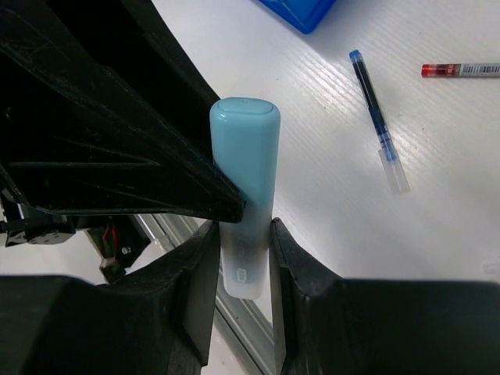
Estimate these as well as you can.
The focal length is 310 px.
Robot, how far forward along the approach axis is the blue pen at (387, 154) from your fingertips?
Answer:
Roughly 12.2 centimeters.
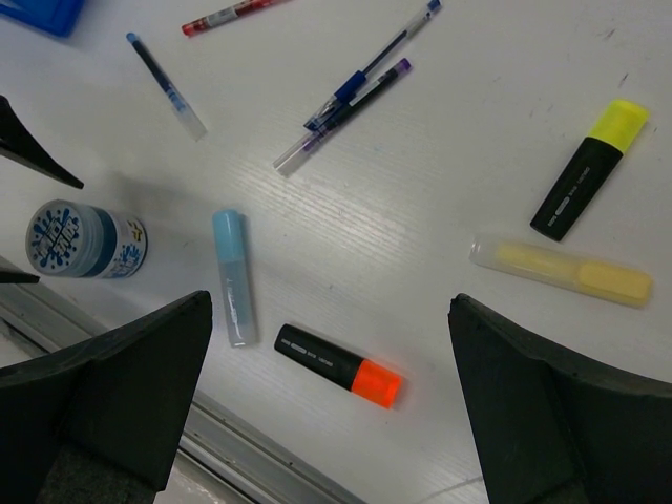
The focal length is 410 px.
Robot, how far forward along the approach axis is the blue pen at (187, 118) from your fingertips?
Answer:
Roughly 26.6 centimeters.
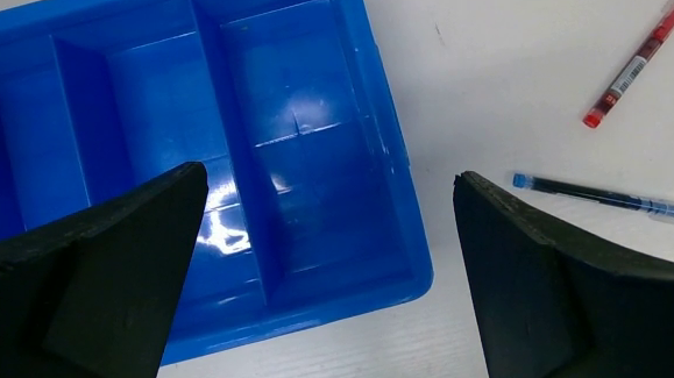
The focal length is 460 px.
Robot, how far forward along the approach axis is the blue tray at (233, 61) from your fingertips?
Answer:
Roughly 15.3 centimeters.
